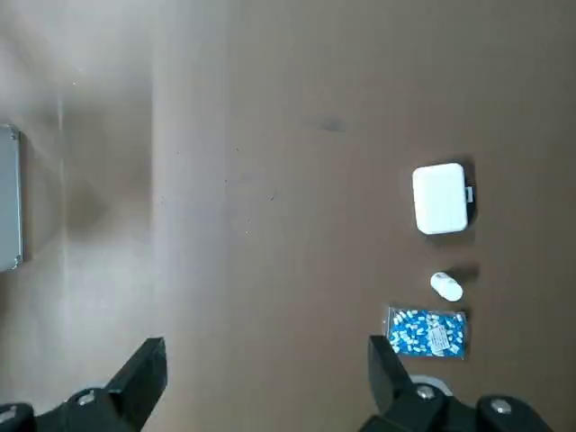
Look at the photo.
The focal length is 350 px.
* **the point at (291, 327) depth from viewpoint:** 617 millimeters.
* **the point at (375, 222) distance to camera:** 586 millimeters.
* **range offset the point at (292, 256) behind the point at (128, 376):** 492 millimeters.
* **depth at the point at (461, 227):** 544 millimeters.
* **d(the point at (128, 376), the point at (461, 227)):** 542 millimeters.
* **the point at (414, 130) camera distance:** 564 millimeters.
